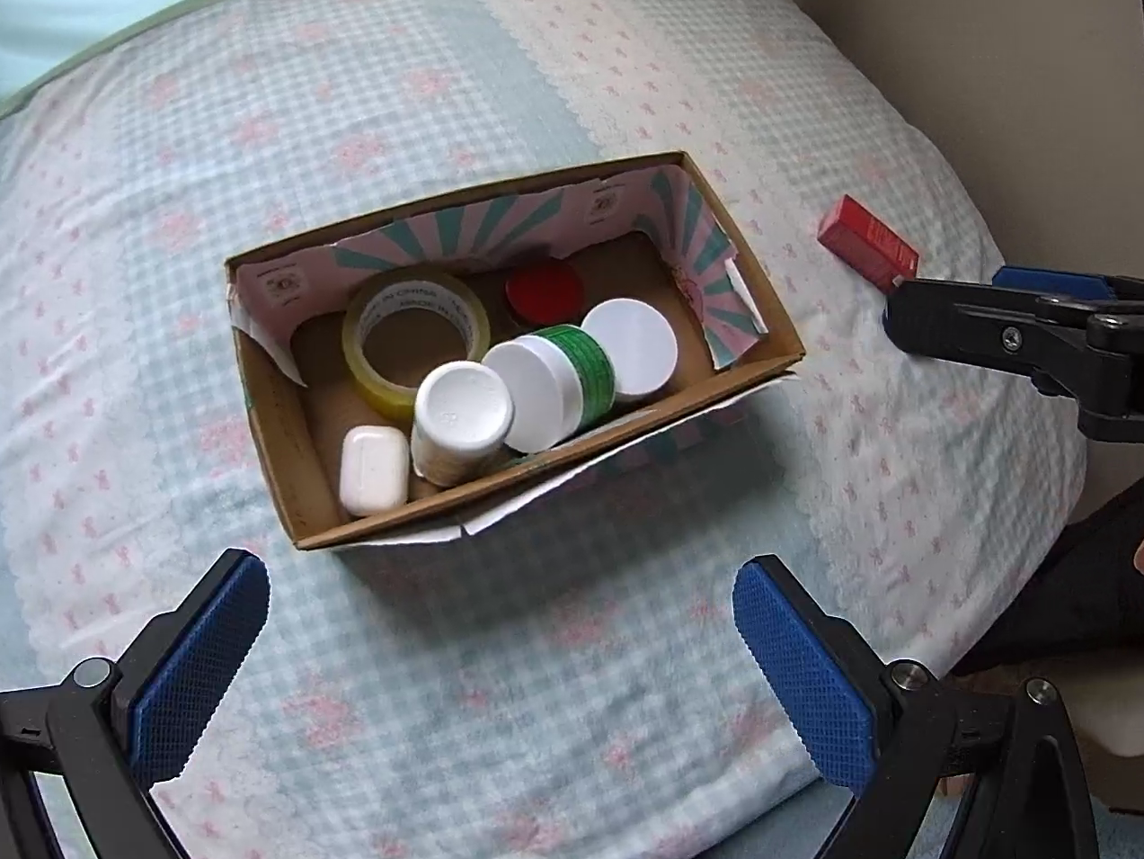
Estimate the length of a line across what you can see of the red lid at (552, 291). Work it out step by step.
True span ≈ 5.4 cm
Edge pixels: (506, 299), (583, 286)
Apparent span = √((583 - 506)² + (299 - 286)²) = 78 px
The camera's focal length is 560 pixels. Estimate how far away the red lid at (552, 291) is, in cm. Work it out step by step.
Depth = focal length × true span / apparent span = 560 × 5.4 / 78 = 38.8 cm
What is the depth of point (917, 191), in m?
0.49
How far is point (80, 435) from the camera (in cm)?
33.9
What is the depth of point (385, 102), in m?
0.45
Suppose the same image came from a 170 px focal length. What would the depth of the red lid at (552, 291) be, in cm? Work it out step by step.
Depth = focal length × true span / apparent span = 170 × 5.4 / 78 = 11.8 cm
